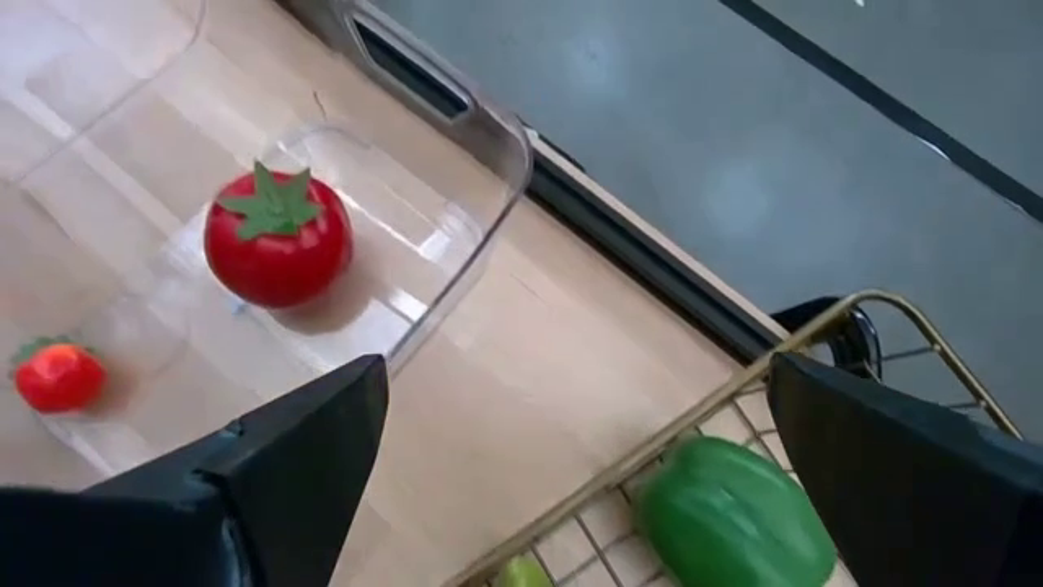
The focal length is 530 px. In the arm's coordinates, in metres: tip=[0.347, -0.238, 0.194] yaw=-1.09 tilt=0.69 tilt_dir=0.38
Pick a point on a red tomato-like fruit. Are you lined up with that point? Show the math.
Red tomato-like fruit: pixel (277, 233)
Where the gripper would land if lowered vertically: (510, 440)
Error right in the image ≈ -0.113 m
Error up in the image ≈ 0.086 m
Image right, in the arm's axes = (cos(yaw), sin(yaw)) = (cos(-1.09), sin(-1.09)) = (0.462, -0.887)
Image up, in the arm's axes = (-sin(yaw), cos(yaw)) = (0.887, 0.462)
Move = error right × image right + error up × image up = -0.113 × (0.462, -0.887) + 0.086 × (0.887, 0.462) = (0.024, 0.140) m
Target = tip + move = (0.347, -0.238) + (0.024, 0.140) = (0.371, -0.098) m
Length of the move = √(0.024² + 0.140²) = 0.142 m
Lined up (within 0.02 m)? 0.142 ≥ 0.02, so no
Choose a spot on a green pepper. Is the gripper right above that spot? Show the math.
Green pepper: pixel (729, 524)
Where the gripper would land if lowered vertically: (510, 440)
Error right in the image ≈ 0.091 m
Error up in the image ≈ -0.040 m
Image right, in the arm's axes = (cos(yaw), sin(yaw)) = (cos(-1.09), sin(-1.09)) = (0.462, -0.887)
Image up, in the arm's axes = (-sin(yaw), cos(yaw)) = (0.887, 0.462)
Move = error right × image right + error up × image up = 0.091 × (0.462, -0.887) + (-0.040) × (0.887, 0.462) = (0.007, -0.099) m
Target = tip + move = (0.347, -0.238) + (0.007, -0.099) = (0.354, -0.337) m
Length of the move = √(0.007² + (-0.099)²) = 0.099 m
Lined up (within 0.02 m)? 0.099 ≥ 0.02, so no
